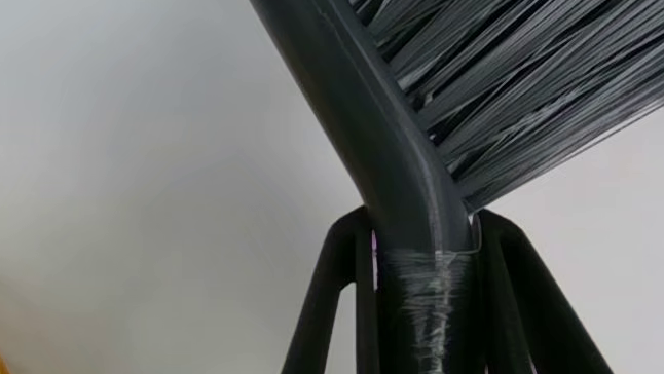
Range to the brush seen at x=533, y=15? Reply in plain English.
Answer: Around 11.5 centimetres.
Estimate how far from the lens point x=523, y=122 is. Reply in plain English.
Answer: 11.7 centimetres, roughly.
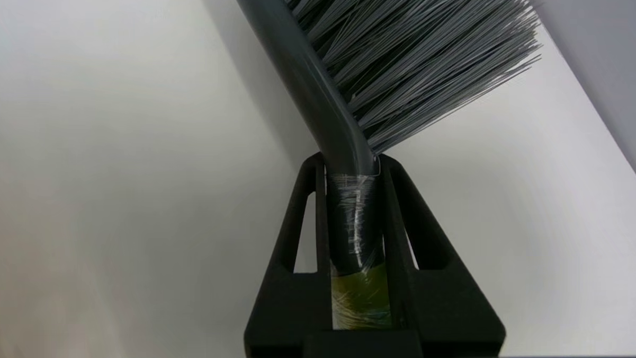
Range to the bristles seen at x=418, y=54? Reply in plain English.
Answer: Around 11.0 centimetres.
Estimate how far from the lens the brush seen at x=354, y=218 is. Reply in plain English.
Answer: 10.7 centimetres, roughly.
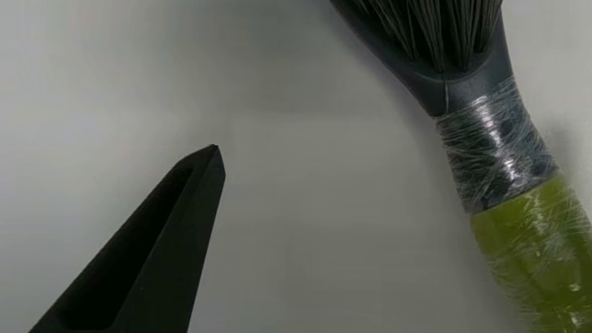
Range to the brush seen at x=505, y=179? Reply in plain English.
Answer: Around 12.3 centimetres.
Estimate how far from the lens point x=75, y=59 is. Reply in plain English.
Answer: 18.6 centimetres, roughly.
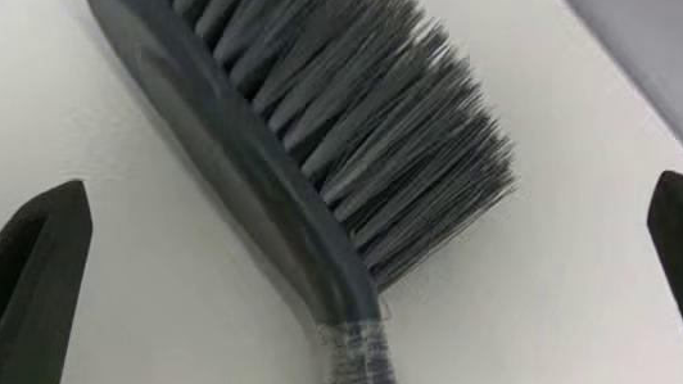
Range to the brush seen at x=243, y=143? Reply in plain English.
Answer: Around 23.2 centimetres.
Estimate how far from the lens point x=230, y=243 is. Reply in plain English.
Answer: 27.0 centimetres, roughly.
